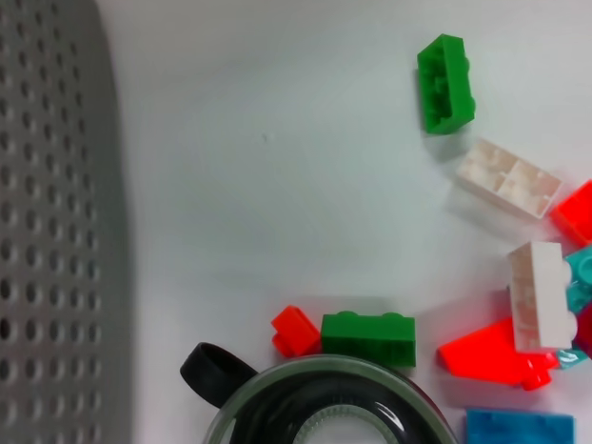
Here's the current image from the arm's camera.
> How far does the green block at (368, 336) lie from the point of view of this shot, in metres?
0.191 metres.
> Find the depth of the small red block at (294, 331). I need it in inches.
7.8 inches, roughly.
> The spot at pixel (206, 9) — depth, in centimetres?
Around 24.4 centimetres.
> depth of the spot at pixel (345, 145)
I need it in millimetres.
Depth: 221 millimetres.
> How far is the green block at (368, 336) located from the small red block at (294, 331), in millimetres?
About 26 millimetres.
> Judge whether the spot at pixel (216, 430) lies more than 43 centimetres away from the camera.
No
